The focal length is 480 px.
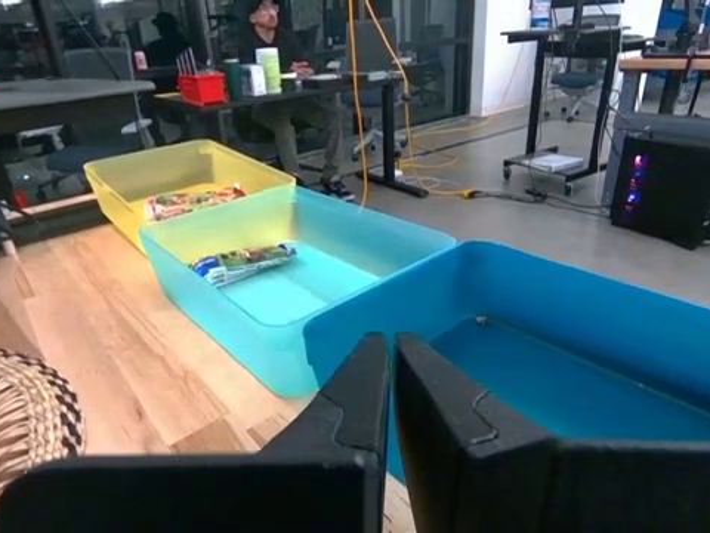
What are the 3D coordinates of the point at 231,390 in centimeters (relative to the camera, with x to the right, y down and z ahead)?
(-8.8, 8.8, 33.9)

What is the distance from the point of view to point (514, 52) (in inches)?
205.73

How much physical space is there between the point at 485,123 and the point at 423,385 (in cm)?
546.1

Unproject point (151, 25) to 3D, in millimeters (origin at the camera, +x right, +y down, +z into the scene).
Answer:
(-1341, -1584, 3104)

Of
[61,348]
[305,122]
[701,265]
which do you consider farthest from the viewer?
[305,122]

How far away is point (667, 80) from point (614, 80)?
0.423 m

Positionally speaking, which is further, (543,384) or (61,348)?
(61,348)

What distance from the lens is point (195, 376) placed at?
0.354 metres

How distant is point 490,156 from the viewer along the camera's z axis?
4053mm

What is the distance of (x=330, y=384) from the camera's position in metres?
0.078

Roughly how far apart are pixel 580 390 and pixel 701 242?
2.620 meters

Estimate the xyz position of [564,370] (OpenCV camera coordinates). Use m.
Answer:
(0.151, 0.075, 0.351)

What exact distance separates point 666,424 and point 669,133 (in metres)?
2.844

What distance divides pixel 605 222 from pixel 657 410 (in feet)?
8.932

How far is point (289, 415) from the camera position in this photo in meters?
0.316

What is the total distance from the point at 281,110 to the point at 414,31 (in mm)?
2828

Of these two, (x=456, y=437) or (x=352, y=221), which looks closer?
(x=456, y=437)

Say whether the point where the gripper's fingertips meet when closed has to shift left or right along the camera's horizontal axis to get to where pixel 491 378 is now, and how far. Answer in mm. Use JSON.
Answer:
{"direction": "right", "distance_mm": 90}

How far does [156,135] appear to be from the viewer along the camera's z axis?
96.21 inches

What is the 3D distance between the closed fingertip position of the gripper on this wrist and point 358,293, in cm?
21.3

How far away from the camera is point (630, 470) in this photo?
0.116ft

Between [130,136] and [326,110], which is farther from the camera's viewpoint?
[326,110]

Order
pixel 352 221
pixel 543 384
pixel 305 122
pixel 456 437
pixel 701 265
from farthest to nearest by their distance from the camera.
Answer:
1. pixel 305 122
2. pixel 701 265
3. pixel 352 221
4. pixel 543 384
5. pixel 456 437

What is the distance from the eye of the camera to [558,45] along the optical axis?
310.9cm

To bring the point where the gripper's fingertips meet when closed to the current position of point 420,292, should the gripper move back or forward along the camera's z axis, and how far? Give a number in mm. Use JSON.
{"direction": "forward", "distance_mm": 262}

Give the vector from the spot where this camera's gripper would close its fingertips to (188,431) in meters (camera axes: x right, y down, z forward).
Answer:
(-0.115, 0.087, 0.196)

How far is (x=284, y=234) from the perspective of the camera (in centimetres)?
58.0
